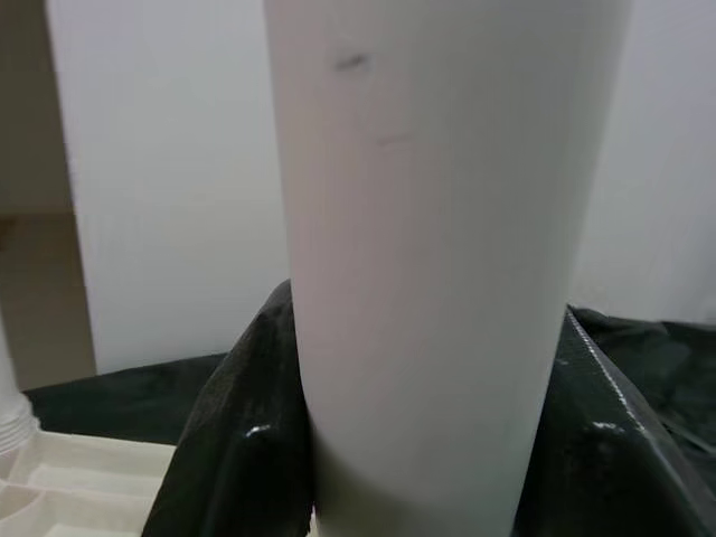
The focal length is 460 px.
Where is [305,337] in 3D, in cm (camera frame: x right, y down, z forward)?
(-0.8, 0.9, 5.8)

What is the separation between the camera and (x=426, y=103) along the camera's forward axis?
48 mm

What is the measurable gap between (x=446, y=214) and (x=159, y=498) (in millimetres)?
48

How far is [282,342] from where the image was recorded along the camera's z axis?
0.065 meters

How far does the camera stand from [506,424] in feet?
0.181

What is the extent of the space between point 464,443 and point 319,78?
4.6 cm

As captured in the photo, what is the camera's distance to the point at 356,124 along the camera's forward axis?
0.052 m

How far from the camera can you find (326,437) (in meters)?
0.059

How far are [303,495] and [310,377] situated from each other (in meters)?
0.017

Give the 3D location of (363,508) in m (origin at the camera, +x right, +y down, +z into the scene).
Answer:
(0.000, 0.032, 0.060)

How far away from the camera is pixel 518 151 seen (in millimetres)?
51

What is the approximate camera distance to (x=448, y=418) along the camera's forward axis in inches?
2.10

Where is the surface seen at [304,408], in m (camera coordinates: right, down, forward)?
(-0.008, 0.019, 0.061)

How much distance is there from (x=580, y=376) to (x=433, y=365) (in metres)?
0.021

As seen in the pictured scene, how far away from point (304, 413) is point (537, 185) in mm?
42

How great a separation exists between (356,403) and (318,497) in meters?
0.021

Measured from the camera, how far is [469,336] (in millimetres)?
53

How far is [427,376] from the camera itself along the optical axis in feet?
0.172
